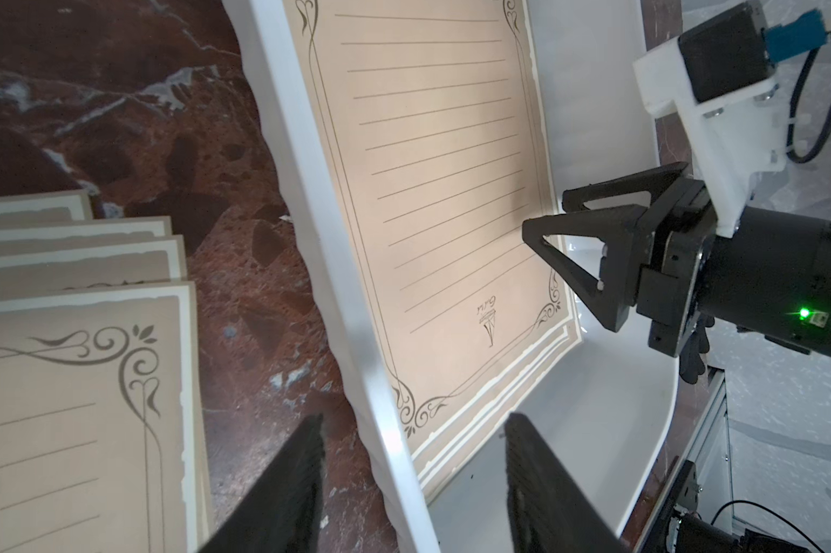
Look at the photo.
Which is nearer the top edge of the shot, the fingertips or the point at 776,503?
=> The fingertips
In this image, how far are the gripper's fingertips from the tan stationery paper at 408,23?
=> Around 187 mm
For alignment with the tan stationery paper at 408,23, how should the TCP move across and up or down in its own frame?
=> 4 mm to the left, then 92 mm up
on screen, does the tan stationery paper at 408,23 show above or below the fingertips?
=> Above
